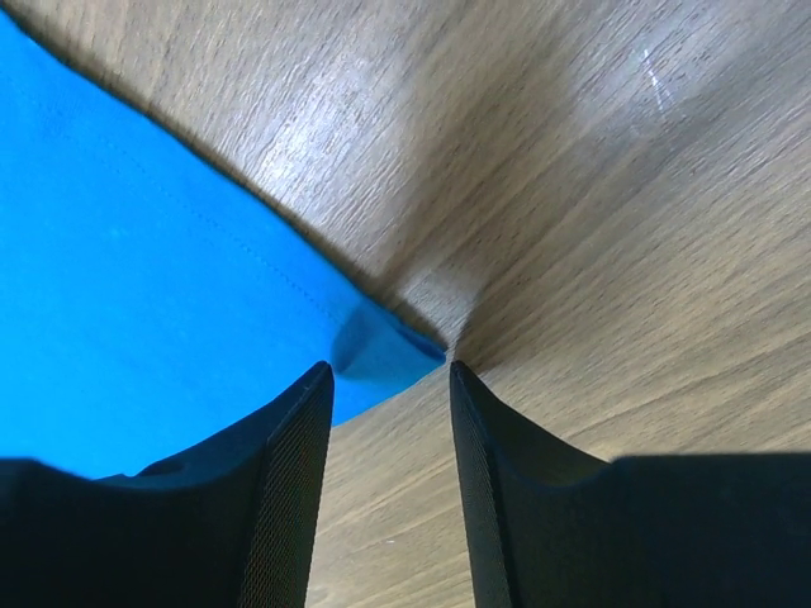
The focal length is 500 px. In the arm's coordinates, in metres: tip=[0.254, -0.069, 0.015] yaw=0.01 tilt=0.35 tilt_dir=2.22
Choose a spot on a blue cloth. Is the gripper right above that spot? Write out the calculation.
Blue cloth: at (165, 304)
Where the gripper would land: (392, 363)
Offset right in the picture ≈ -0.073 m
Offset up in the picture ≈ 0.014 m
Picture right, in the arm's axes = (cos(yaw), sin(yaw)) = (cos(0.01), sin(0.01)) = (1.000, 0.010)
Picture up, in the arm's axes = (-sin(yaw), cos(yaw)) = (-0.010, 1.000)
Move = offset right · picture right + offset up · picture up = -0.073 · (1.000, 0.010) + 0.014 · (-0.010, 1.000) = (-0.073, 0.013) m
Target = tip + move = (0.254, -0.069) + (-0.073, 0.013) = (0.181, -0.056) m
Length of the move = √((-0.073)² + 0.013²) = 0.074 m
Lined up (within 0.02 m)? 0.074 ≥ 0.02, so no
